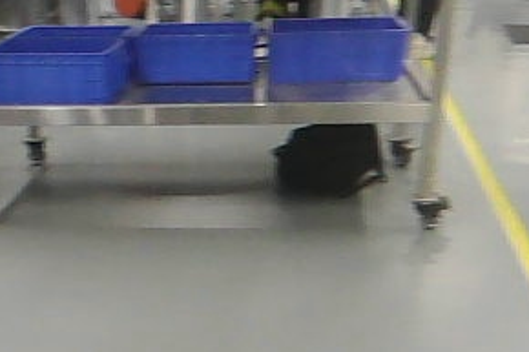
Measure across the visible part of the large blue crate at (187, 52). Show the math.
Physical size ≈ 37.9 cm
Endpoints: (135, 52), (252, 52)
Apparent size = 252 − 135 = 117 px
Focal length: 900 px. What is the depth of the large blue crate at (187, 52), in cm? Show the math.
Depth = focal length × physical size / apparent size = 900 × 37.9 / 117 = 291.5 cm
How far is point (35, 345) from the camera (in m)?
2.119
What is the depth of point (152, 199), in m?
3.055
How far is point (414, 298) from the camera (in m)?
2.268
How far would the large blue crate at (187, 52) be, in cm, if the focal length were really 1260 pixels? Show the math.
Depth = focal length × physical size / apparent size = 1260 × 37.9 / 117 = 408.2 cm
